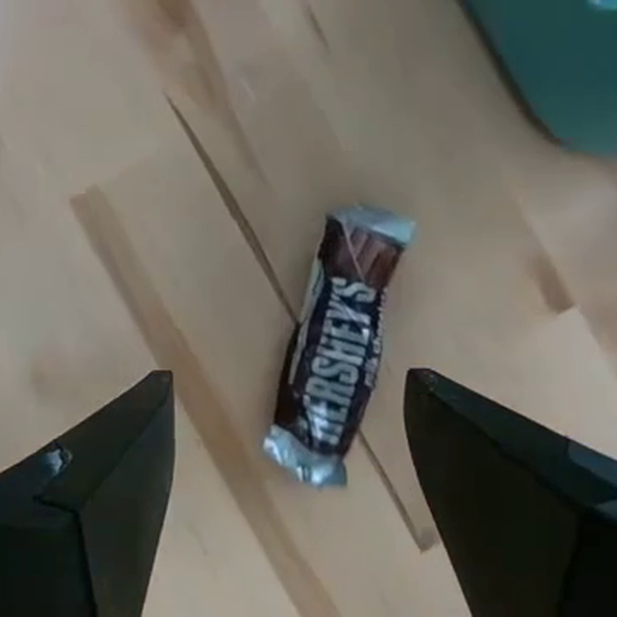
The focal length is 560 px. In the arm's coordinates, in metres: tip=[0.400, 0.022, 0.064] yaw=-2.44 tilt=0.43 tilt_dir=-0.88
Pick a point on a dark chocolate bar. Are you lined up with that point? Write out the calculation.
Dark chocolate bar: pixel (333, 357)
Where the gripper would land: (286, 378)
Gap right in the picture ≈ 0.014 m
Gap up in the picture ≈ 0.006 m
Picture right, in the arm's axes = (cos(yaw), sin(yaw)) = (cos(-2.44), sin(-2.44)) = (-0.764, -0.645)
Picture up, in the arm's axes = (-sin(yaw), cos(yaw)) = (0.645, -0.764)
Move = gap right · picture right + gap up · picture up = 0.014 · (-0.764, -0.645) + 0.006 · (0.645, -0.764) = (-0.007, -0.014) m
Goal = tip + move = (0.400, 0.022) + (-0.007, -0.014) = (0.393, 0.008) m
Distance to move = √((-0.007)² + (-0.014)²) = 0.016 m
Lined up (within 0.02 m)? 0.016 < 0.02, so yes
